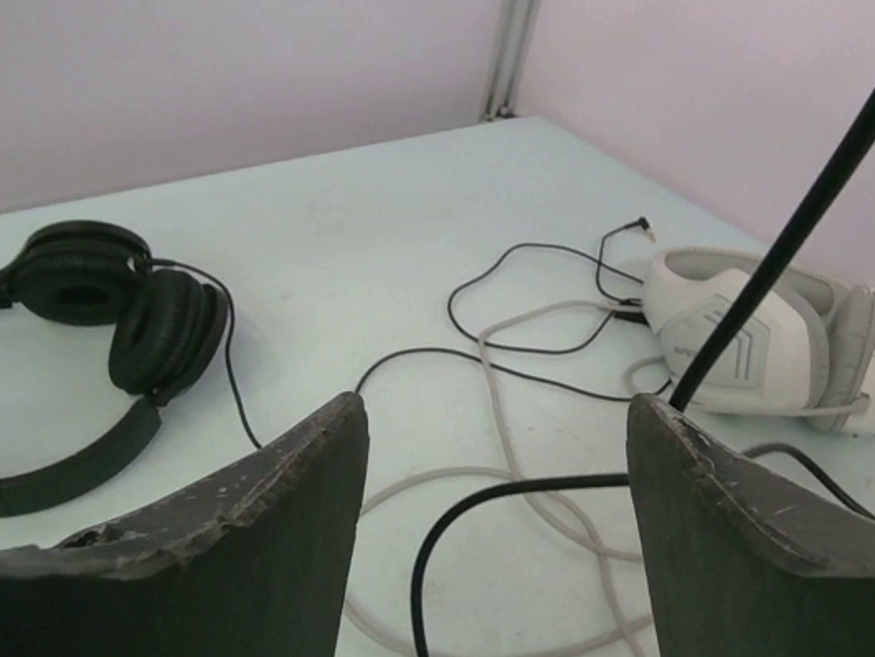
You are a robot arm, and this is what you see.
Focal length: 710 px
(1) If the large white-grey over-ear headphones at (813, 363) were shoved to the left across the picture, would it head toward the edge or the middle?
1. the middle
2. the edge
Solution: 1
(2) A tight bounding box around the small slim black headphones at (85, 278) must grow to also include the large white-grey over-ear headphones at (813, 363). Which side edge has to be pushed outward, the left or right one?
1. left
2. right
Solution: 2
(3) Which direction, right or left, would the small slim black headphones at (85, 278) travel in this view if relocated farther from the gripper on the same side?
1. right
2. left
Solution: 2
